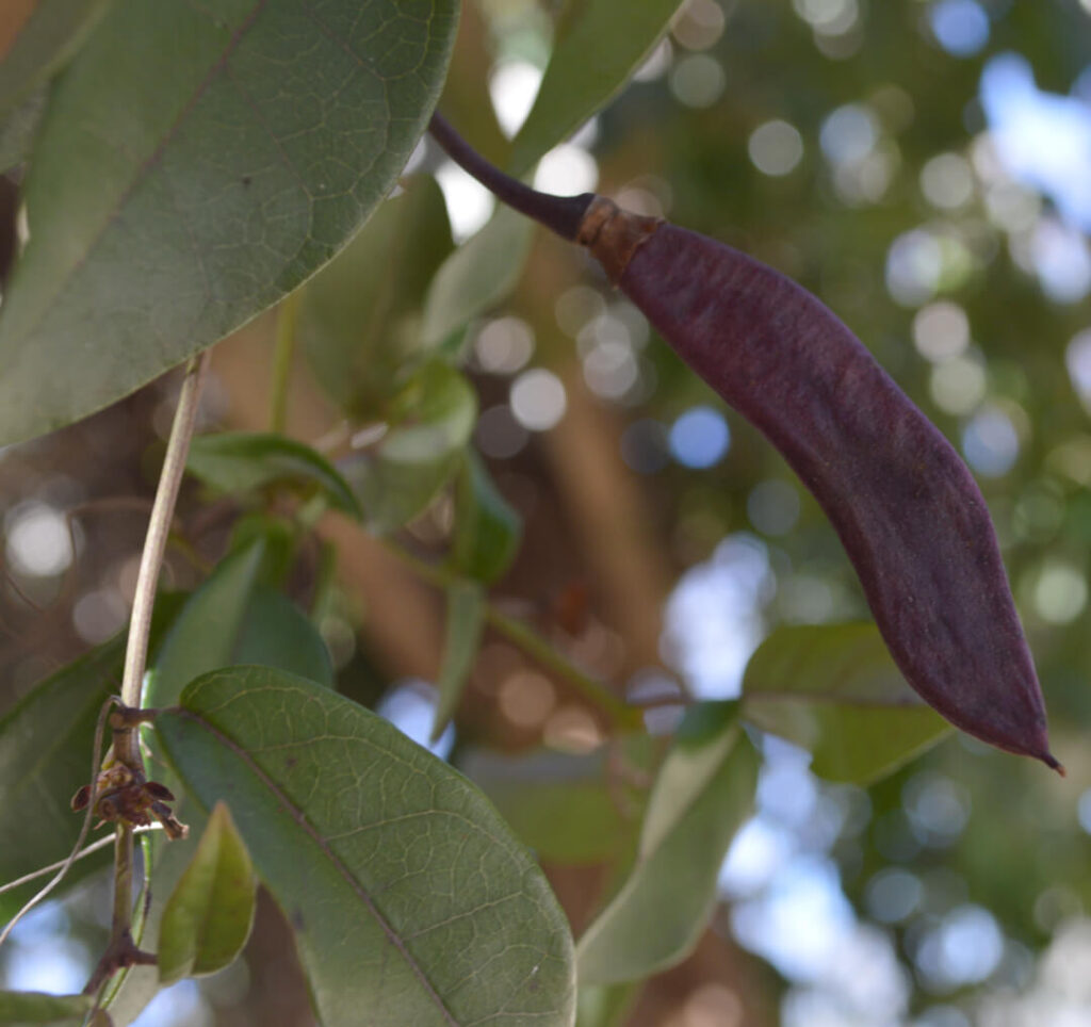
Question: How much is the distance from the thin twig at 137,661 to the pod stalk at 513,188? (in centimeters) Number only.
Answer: 6.5

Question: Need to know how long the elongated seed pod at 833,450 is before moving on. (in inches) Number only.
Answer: 3.7

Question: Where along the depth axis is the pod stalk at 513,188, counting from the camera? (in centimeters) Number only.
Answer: 20.2

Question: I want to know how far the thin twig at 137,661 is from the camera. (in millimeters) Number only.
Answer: 192

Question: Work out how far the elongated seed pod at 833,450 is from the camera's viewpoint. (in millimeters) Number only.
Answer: 194

